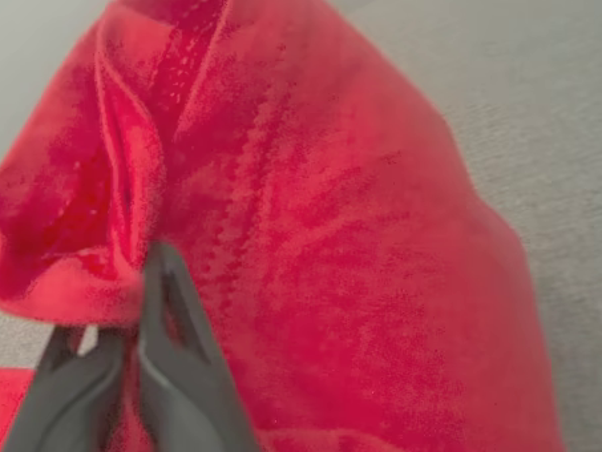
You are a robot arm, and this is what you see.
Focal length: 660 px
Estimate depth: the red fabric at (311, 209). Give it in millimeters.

120 mm.

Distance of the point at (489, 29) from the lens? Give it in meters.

0.294 m.

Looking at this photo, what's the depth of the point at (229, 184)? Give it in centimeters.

11.6 cm.

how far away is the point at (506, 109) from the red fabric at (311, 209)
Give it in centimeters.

16.0 cm.

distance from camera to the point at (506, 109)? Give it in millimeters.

259 mm.

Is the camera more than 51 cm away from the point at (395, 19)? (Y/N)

N.

